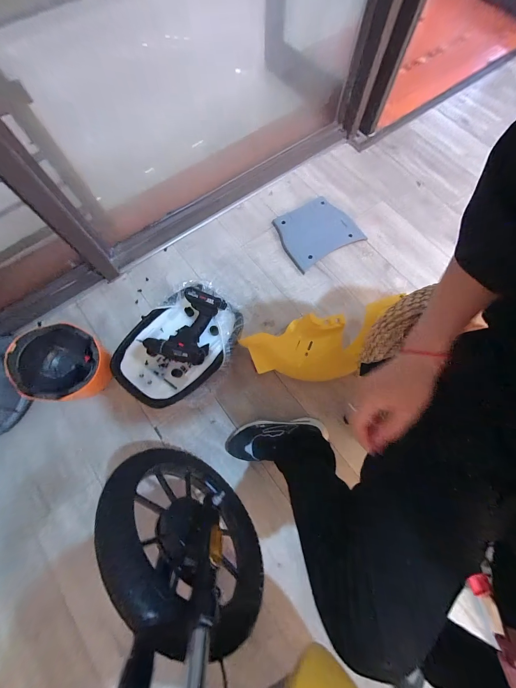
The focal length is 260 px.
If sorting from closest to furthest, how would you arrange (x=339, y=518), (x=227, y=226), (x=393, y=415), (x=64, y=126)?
(x=393, y=415)
(x=339, y=518)
(x=227, y=226)
(x=64, y=126)

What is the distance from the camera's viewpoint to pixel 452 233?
97.3cm

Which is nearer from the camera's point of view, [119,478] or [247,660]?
[119,478]

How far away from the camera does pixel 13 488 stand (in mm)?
758

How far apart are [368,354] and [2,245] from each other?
145.2 cm

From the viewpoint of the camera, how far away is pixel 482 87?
1296 mm

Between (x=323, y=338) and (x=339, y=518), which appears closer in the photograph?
(x=339, y=518)

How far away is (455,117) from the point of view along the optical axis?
120.3 centimetres

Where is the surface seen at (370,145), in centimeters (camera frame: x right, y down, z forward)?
(50.5, -89.3, 117.7)

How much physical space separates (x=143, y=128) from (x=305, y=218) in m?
1.278

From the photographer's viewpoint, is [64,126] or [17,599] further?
[64,126]

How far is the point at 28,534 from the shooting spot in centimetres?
72.2

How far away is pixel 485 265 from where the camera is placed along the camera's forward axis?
49.1 centimetres

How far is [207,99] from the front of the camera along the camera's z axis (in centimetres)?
147.1

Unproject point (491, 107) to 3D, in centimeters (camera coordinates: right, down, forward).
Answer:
(109.6, -111.1, 123.0)

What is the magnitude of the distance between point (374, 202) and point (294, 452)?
1.026m

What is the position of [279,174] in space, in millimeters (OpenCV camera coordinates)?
(92, -722, 1112)

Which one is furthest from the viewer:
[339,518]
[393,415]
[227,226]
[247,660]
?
[227,226]

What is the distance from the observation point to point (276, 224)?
1012 mm

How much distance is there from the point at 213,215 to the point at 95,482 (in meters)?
0.975

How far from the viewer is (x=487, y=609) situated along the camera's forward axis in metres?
0.660

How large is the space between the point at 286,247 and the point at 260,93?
3.930 feet

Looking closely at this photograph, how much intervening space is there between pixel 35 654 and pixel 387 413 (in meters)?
1.007
